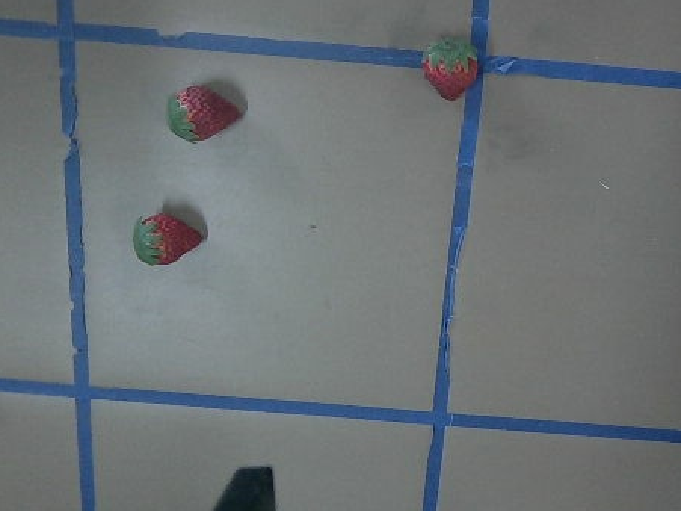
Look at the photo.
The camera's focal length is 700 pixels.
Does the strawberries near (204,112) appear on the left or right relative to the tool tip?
left
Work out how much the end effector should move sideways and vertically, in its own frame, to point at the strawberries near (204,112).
left: 14.3 cm; up: 9.8 cm
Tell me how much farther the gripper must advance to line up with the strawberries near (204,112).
24.6 cm
